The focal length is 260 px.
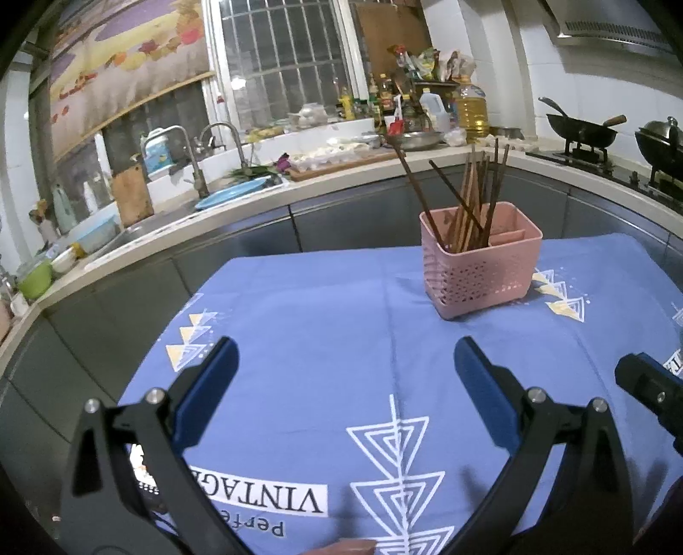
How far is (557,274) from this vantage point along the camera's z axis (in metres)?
0.358

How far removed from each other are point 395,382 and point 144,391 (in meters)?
0.369

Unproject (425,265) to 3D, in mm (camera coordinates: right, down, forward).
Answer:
(113, -7, 365)

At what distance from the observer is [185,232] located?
63.4 cm

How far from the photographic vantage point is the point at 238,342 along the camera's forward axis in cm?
36.1

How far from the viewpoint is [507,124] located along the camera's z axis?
3.385 ft

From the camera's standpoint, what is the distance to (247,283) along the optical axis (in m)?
0.501

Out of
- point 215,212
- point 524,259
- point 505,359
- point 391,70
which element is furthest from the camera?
point 391,70

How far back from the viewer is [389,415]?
0.239 m

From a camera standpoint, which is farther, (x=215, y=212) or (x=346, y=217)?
(x=346, y=217)

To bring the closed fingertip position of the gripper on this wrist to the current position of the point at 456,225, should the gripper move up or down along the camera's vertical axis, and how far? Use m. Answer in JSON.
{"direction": "up", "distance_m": 0.099}

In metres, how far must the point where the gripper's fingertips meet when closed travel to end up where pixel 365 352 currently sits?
0.198

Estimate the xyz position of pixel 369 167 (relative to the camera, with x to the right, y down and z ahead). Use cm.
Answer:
(7.0, -30.8, 75.0)

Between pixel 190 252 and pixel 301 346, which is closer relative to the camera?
pixel 301 346

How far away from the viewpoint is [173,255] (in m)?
0.650

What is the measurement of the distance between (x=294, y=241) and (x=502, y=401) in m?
0.737

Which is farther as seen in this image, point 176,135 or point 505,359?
point 176,135

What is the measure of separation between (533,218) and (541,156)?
0.750ft

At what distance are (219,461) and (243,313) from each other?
10.05 inches

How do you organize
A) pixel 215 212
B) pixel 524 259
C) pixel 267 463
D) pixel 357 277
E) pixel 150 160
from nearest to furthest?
1. pixel 267 463
2. pixel 524 259
3. pixel 357 277
4. pixel 215 212
5. pixel 150 160

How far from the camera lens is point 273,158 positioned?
109.9cm

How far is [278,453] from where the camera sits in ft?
0.711

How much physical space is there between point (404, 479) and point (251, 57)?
1.665 m

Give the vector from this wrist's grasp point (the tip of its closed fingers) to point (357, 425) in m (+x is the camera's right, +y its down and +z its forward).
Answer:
(0.011, 0.124, 0.106)

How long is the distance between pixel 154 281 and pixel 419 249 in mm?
751

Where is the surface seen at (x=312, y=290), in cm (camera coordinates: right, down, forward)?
(-5.7, 3.3, 44.6)

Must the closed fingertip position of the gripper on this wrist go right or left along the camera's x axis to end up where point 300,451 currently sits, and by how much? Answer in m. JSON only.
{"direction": "left", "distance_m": 0.046}
